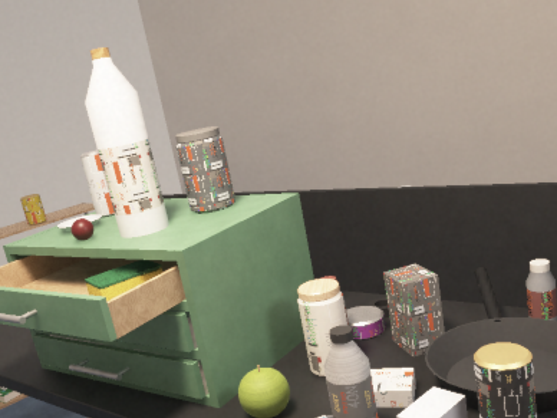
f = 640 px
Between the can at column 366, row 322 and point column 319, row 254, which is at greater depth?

point column 319, row 254

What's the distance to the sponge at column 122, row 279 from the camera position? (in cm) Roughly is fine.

101 centimeters

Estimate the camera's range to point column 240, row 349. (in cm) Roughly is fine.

104 centimeters

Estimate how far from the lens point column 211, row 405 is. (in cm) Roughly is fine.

101 centimeters

